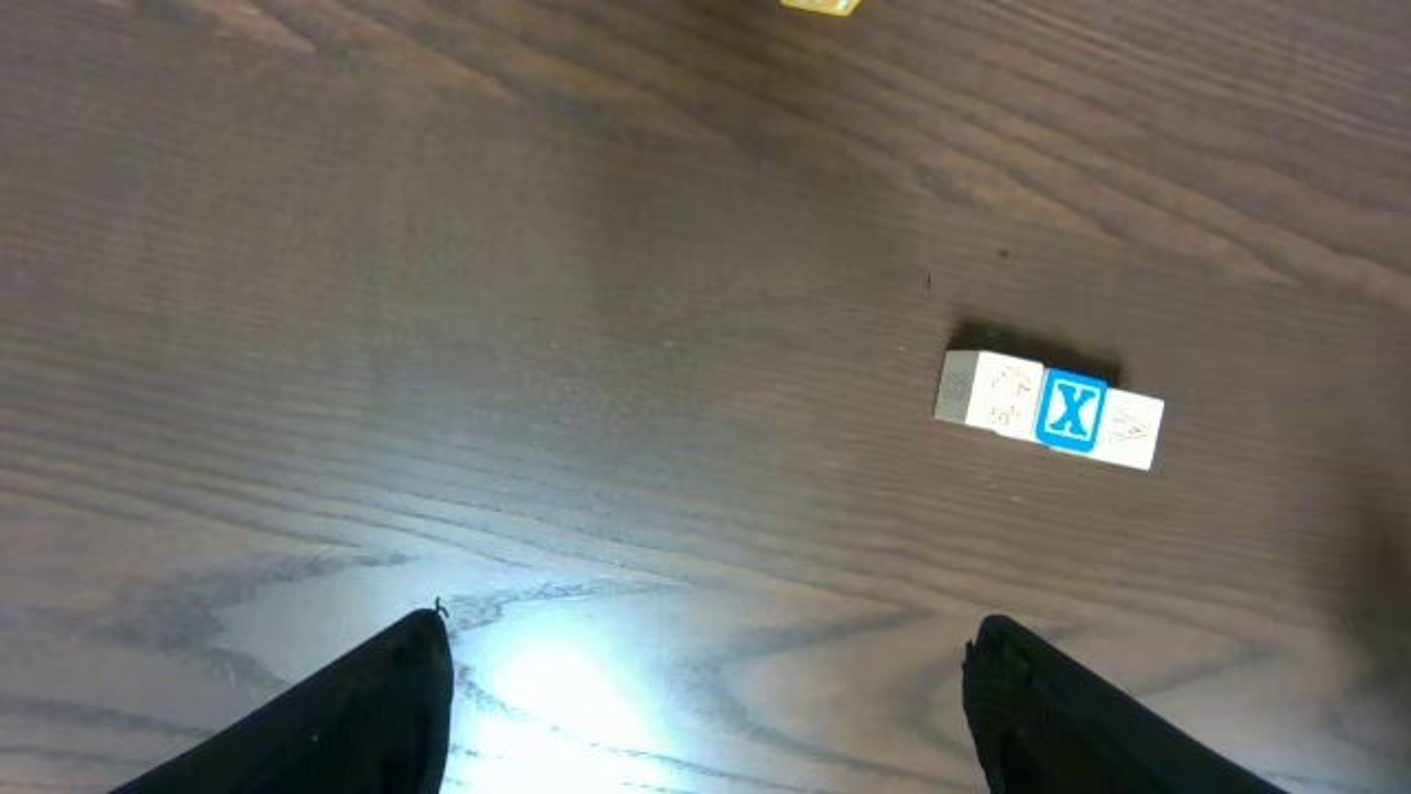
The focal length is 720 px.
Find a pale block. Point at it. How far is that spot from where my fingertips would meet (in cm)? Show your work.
Where the fingertips would meet: at (703, 652), depth ≈ 9.5 cm
Pale block: at (1129, 431), depth ≈ 29.8 cm
Ahead = object depth − fingertip depth = 29.8 − 9.5 = 20.3 cm
Right of the fingertips ≈ 17.6 cm
Down from the fingertips ≈ -2.0 cm
Total distance = √(ahead² + right² + down²) = √(20.3² + 17.6² + (-2.0)²) = 26.9 cm
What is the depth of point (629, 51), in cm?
28.2
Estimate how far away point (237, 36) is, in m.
0.257
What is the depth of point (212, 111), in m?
0.256
